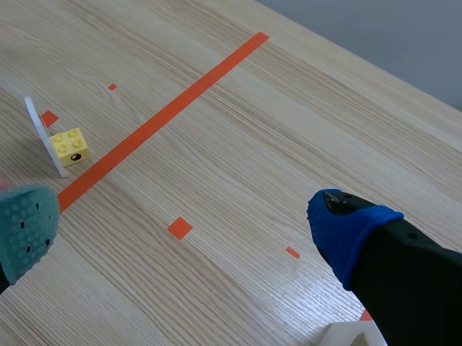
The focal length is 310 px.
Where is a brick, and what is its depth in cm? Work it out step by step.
Location: (69, 144)
Endpoints: (64, 131), (75, 163)
Size in the image = √((75 - 64)² + (163 - 131)²) = 34 px
Physical size ≈ 3.7 cm
Depth = focal length · physical size / size in the image = 310 · 3.7 / 34 = 33.7 cm
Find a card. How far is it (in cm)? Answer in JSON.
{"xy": [43, 135], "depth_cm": 31.9}
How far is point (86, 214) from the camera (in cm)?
32.8
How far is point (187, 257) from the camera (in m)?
0.315
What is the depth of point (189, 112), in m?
0.400
